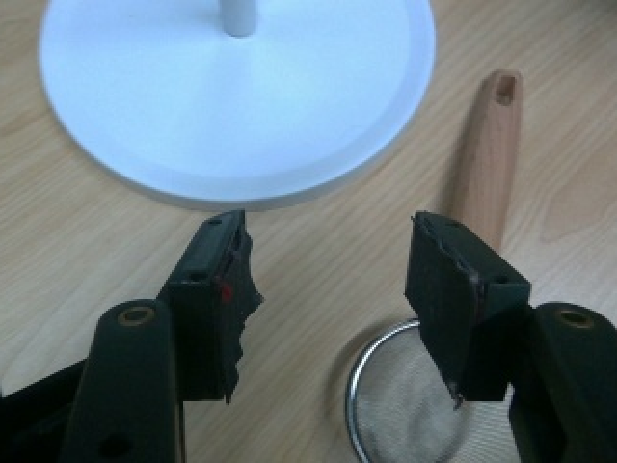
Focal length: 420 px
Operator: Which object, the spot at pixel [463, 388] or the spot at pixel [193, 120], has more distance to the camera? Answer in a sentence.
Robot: The spot at pixel [193, 120] is deeper.
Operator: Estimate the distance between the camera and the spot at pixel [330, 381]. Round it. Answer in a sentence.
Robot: It's roughly 18 centimeters from the lens.
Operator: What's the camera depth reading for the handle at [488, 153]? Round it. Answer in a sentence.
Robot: It's 19 centimeters away.
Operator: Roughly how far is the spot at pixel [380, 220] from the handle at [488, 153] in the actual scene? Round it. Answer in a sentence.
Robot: I'd say 6 centimeters.
